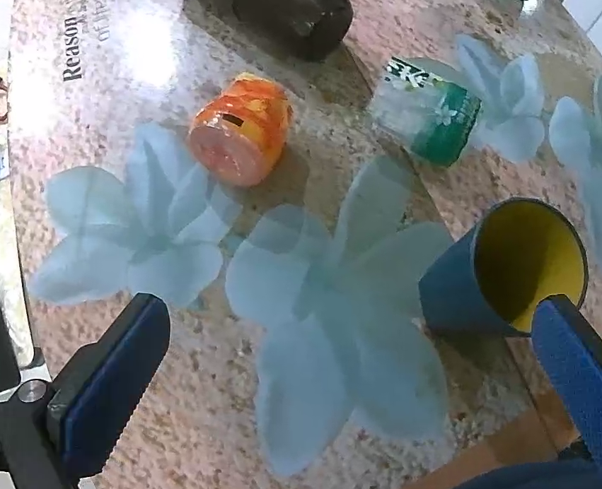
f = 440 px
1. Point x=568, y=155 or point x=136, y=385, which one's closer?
Point x=136, y=385
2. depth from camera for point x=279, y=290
30.7 centimetres
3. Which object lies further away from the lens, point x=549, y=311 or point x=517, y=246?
Point x=517, y=246
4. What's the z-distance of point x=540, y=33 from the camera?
40.1 centimetres
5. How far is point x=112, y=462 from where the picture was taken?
26.3 centimetres
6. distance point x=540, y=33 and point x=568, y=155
16.5 centimetres
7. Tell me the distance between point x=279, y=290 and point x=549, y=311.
22.3 centimetres
